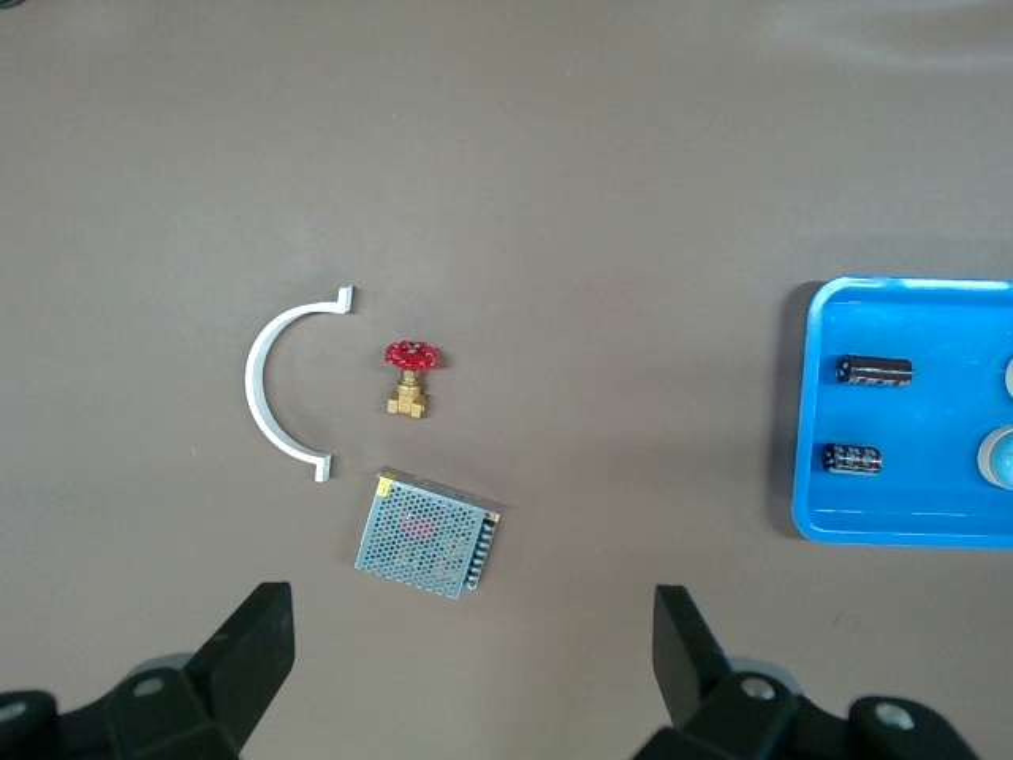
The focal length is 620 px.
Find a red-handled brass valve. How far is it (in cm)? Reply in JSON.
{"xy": [413, 357], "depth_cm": 59.5}
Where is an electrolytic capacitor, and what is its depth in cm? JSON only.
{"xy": [857, 371], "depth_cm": 59.5}
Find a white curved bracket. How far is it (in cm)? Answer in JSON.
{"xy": [265, 420], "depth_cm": 62.2}
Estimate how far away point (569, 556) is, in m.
0.65
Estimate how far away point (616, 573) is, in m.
0.65
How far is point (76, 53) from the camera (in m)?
0.61
